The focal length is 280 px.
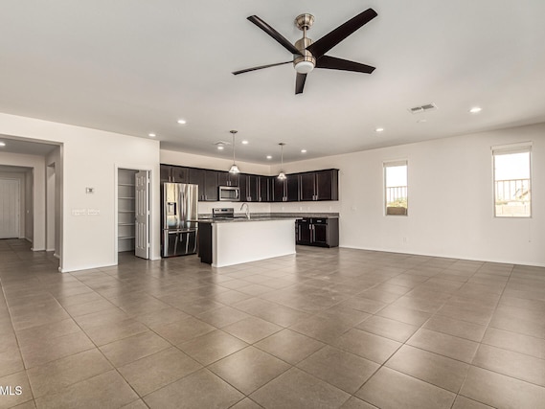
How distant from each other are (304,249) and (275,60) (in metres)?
5.69

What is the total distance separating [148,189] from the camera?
6214 millimetres

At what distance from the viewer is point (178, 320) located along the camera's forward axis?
9.39ft

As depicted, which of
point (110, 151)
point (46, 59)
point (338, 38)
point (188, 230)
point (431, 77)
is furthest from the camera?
point (188, 230)

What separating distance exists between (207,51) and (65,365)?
2.91m

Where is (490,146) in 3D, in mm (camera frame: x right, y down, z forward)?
(4461, -1197, 6004)

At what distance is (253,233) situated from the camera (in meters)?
6.08

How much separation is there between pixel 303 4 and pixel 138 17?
51.6 inches

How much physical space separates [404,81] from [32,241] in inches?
416

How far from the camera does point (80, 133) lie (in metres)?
5.19

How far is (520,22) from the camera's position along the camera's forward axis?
2.45 meters

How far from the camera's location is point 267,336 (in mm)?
2540

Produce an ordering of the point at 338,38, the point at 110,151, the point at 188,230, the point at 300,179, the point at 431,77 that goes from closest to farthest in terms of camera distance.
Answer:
1. the point at 338,38
2. the point at 431,77
3. the point at 110,151
4. the point at 188,230
5. the point at 300,179

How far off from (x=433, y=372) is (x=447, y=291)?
7.32ft

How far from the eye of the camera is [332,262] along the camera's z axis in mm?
5907

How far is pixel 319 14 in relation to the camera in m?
2.28

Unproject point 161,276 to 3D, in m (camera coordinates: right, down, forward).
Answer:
(-1.87, 1.21, 4.69)

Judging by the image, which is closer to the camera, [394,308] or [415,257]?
[394,308]

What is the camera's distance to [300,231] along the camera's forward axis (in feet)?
28.8

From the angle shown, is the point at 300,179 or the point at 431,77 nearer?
the point at 431,77

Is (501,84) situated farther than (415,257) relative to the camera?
No

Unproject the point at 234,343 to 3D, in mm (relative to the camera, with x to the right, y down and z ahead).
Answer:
(-329, 1185, 2406)

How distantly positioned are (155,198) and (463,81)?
5.82m
